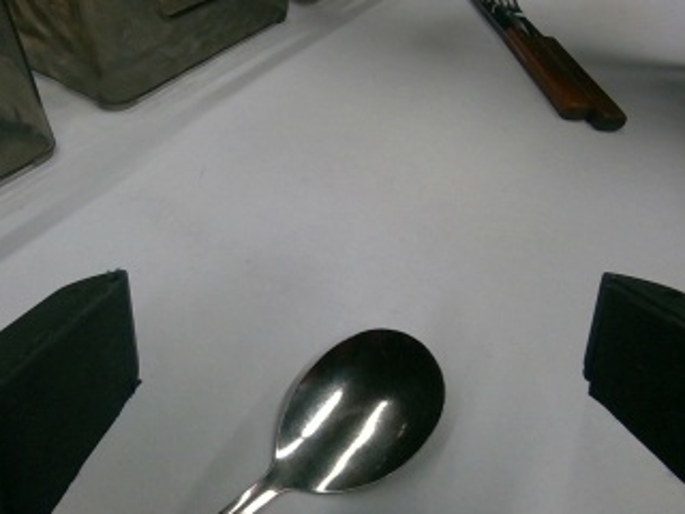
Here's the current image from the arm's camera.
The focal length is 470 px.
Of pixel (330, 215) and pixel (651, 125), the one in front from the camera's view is pixel (330, 215).
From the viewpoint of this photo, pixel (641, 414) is 7 cm away.
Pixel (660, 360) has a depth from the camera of 7 cm.
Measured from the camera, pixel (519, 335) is 17 cm away.
